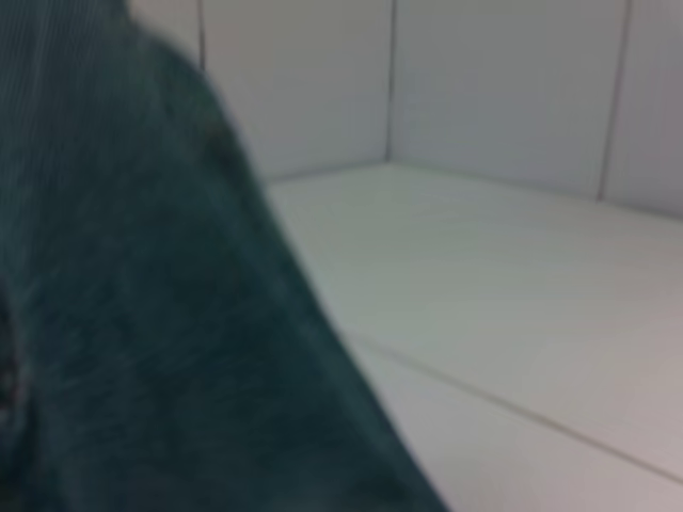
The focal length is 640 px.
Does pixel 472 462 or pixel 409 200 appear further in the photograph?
pixel 409 200

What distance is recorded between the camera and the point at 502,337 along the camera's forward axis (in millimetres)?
472

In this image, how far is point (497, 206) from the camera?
86.6 centimetres

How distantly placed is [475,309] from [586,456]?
0.191 m

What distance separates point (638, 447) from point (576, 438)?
1.26 inches

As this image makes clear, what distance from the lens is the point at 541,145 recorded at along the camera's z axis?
950mm

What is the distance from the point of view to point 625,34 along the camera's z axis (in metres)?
0.842

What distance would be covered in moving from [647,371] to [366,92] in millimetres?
649

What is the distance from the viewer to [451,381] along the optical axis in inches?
16.05

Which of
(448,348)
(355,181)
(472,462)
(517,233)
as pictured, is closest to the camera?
(472,462)

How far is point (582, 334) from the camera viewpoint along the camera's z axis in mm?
486

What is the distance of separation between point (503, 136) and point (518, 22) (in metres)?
0.160

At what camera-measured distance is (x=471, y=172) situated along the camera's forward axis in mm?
1023

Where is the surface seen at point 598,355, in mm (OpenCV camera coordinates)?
(174, 69, 454)

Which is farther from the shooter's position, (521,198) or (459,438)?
(521,198)

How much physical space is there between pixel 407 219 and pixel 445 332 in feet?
1.046

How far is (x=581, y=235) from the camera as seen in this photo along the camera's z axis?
75.4 centimetres

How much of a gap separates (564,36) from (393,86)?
27.2cm

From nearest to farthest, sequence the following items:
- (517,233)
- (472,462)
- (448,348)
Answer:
(472,462), (448,348), (517,233)

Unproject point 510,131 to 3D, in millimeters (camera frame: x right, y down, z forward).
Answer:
(243, -189, 972)

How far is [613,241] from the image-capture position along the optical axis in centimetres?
73.2

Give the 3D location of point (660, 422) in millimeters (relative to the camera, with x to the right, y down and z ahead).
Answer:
(179, 95, 375)

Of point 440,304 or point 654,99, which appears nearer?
point 440,304
